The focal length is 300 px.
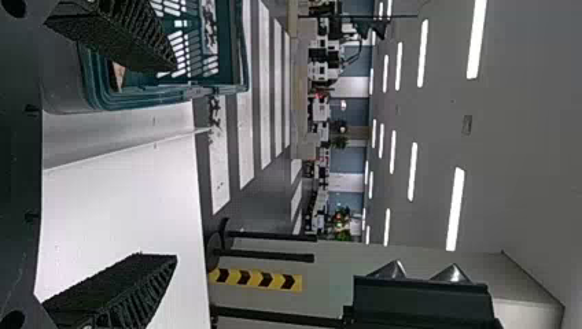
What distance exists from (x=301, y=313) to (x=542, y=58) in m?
2.921

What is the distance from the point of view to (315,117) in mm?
9347

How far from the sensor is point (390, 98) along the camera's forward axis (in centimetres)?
925.3

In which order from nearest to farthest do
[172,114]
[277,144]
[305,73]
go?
[172,114] → [277,144] → [305,73]

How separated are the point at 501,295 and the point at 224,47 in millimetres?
2736

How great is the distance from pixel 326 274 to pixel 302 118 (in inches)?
204.24

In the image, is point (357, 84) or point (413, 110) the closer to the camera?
point (413, 110)

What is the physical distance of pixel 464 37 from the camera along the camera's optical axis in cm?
402.6

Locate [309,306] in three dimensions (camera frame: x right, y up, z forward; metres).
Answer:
(0.152, -1.187, 2.450)

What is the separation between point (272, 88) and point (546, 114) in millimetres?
3428

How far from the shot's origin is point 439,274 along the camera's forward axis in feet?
5.847

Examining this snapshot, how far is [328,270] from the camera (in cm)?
260.2

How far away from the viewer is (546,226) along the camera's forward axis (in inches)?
91.03

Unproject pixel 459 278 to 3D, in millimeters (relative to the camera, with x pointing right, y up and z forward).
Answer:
(985, -682, 1732)

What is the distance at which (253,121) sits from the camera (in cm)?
370.7

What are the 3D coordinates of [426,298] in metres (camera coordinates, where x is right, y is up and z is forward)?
(0.730, -0.732, 1.598)

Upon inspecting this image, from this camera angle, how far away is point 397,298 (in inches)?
63.78

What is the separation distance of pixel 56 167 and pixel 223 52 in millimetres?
256

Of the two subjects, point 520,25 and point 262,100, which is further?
point 262,100

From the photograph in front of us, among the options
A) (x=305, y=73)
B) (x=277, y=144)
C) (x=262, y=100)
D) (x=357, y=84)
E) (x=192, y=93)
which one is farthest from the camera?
(x=357, y=84)

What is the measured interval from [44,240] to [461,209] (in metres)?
4.356

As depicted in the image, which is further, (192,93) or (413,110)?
(413,110)

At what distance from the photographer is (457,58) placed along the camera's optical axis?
423.5 centimetres
